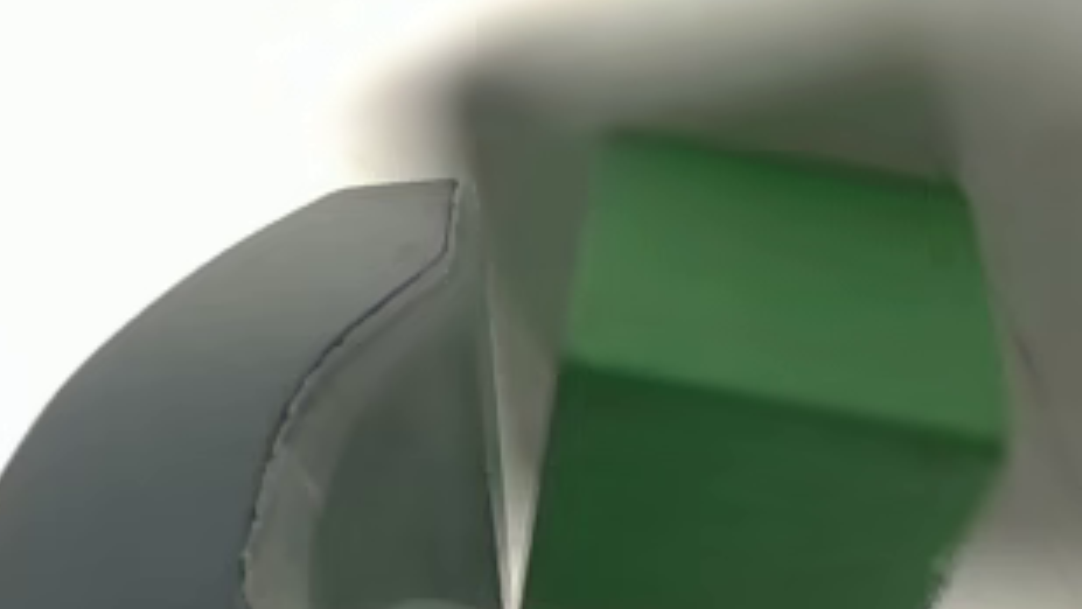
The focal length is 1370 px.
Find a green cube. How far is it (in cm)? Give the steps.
Pixel: (775, 449)
Edge pixels: (558, 381), (1000, 454)
Apparent size = sqrt((1000 - 558)^2 + (454 - 381)^2) = 448 px
True size: about 3.7 cm
Depth = focal length * true size / apparent size = 1370 * 3.7 / 448 = 11.3 cm
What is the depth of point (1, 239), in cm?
17.5
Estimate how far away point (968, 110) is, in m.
0.140
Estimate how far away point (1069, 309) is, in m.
0.154
